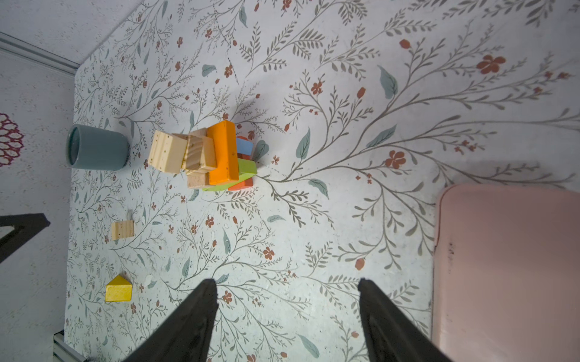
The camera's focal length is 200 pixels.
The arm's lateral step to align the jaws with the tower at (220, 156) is 6.6 centimetres left.
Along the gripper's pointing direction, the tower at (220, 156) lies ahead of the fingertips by 12.7 centimetres.
